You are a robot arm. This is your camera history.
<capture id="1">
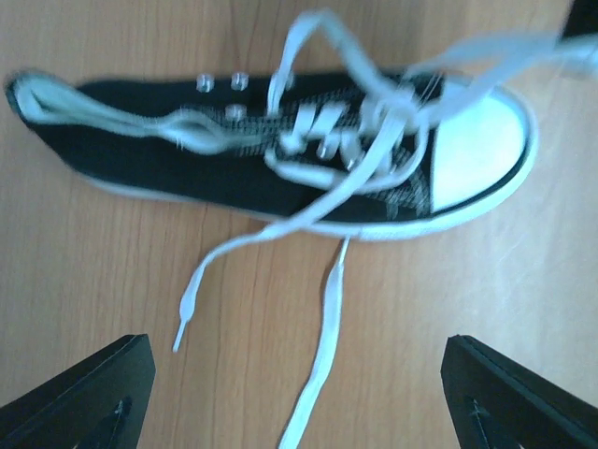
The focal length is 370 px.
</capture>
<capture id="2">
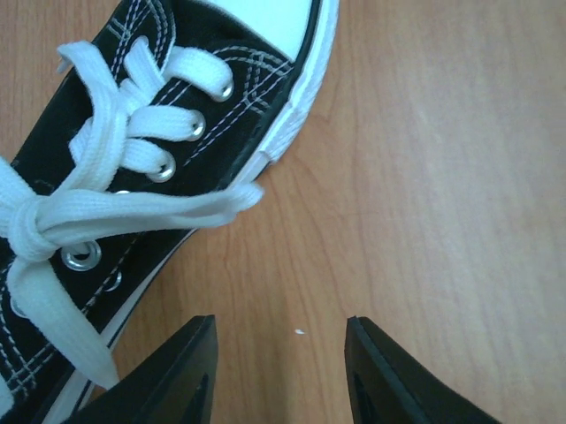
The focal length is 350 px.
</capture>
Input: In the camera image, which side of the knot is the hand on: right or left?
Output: Right.
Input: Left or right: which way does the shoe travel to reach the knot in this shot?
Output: Left.
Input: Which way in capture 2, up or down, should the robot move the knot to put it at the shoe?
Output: Up.
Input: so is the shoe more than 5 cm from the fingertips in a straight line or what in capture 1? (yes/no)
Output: Yes.
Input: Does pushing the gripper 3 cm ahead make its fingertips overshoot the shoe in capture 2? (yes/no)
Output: No.
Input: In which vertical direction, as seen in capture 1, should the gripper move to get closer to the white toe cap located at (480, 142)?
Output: Up.
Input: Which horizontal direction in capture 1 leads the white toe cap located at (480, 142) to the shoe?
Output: Left.
